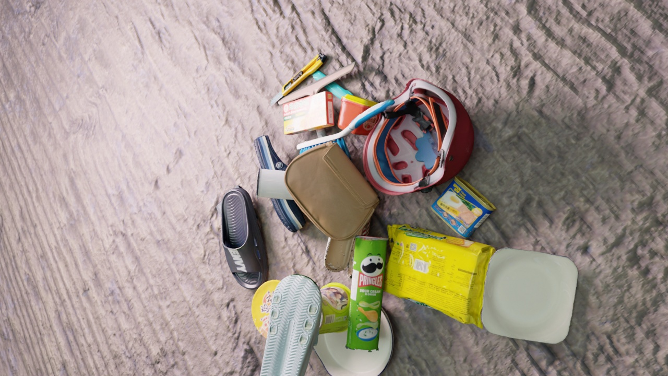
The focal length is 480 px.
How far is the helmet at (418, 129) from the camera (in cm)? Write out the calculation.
Edges: (416, 78), (416, 191)
True size parallel to the image plane ~ 23.1 cm
Size in pixels = 191 - 78 = 113 px
Distance = focal length * true size / size in pixels = 480 * 23.1 / 113 = 98.1 cm
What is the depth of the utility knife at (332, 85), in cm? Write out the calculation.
Edges: (313, 73), (345, 95)
True size parallel to the image plane ~ 9.6 cm
Size in pixels = sqrt((345 - 313)**2 + (95 - 73)**2) = 39 px
Distance = focal length * true size / size in pixels = 480 * 9.6 / 39 = 118.2 cm
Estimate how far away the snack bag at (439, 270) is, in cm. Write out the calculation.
Edges: (387, 262), (484, 286)
True size parallel to the image plane ~ 20.3 cm
Size in pixels = sqrt((484 - 387)**2 + (286 - 262)**2) = 100 px
Distance = focal length * true size / size in pixels = 480 * 20.3 / 100 = 97.4 cm
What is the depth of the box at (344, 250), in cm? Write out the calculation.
Edges: (370, 219), (348, 274)
True size parallel to the image plane ~ 13.3 cm
Size in pixels = sqrt((370 - 348)**2 + (274 - 219)**2) = 59 px
Distance = focal length * true size / size in pixels = 480 * 13.3 / 59 = 108.2 cm
